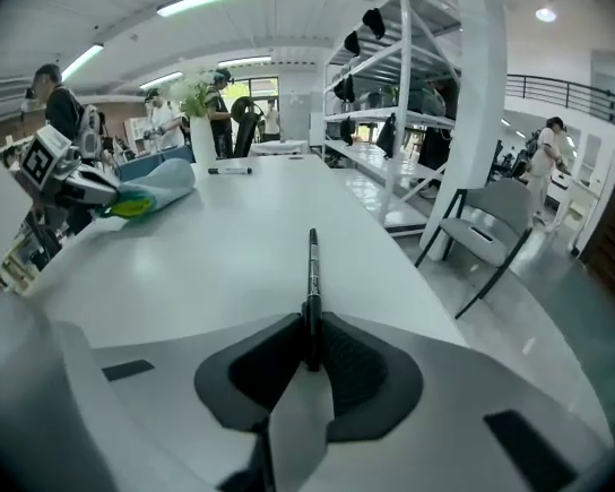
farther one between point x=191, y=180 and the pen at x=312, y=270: Point x=191, y=180.
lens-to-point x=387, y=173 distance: 99.5 cm.
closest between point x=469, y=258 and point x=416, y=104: Point x=416, y=104.
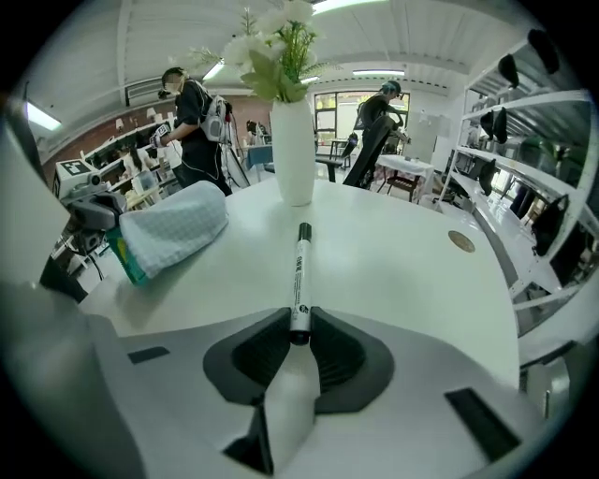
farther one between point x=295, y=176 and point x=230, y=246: Point x=295, y=176.
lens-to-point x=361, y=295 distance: 12.5 cm.
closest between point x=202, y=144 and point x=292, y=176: Point x=292, y=176.
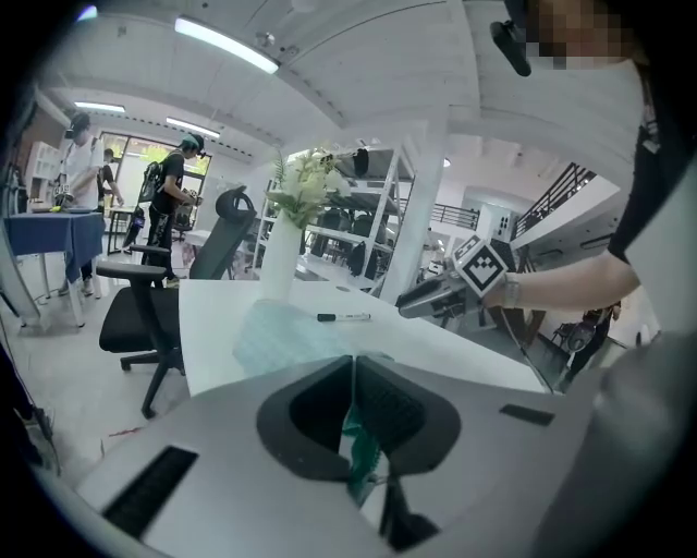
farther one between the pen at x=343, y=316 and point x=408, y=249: Point x=408, y=249.
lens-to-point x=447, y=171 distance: 557.4 cm.
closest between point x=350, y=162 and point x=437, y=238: Point x=350, y=162.
